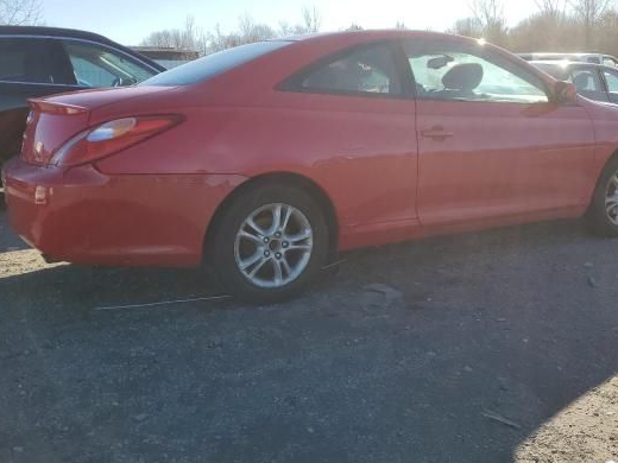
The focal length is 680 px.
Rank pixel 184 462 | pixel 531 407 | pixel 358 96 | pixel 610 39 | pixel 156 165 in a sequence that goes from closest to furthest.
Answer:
pixel 184 462 → pixel 531 407 → pixel 156 165 → pixel 358 96 → pixel 610 39

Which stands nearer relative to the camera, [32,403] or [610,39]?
[32,403]

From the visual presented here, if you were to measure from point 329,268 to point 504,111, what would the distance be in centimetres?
161

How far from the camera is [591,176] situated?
5.17 m

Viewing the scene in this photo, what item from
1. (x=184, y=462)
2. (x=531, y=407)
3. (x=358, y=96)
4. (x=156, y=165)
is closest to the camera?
(x=184, y=462)

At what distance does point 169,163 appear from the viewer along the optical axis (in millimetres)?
3481

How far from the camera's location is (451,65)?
459cm

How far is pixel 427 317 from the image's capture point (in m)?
3.79

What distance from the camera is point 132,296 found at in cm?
406

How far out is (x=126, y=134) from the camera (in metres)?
3.45

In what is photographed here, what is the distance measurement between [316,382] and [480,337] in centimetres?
100

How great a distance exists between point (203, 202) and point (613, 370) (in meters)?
2.19

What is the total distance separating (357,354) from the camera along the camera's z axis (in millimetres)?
3321

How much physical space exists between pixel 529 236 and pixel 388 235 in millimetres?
1781

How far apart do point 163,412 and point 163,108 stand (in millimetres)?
1578

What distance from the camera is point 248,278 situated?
3.85 meters

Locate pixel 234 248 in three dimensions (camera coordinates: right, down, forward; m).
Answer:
(-0.41, 0.09, 3.76)

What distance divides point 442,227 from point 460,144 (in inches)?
21.7

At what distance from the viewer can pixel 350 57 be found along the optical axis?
4.13 meters

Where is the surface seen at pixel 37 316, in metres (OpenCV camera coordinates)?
(-1.49, 0.47, 3.73)

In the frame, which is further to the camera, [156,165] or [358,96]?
[358,96]

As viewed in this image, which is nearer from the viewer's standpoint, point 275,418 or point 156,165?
point 275,418

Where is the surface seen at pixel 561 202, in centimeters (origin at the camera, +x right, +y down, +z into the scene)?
(187, -22, 504)
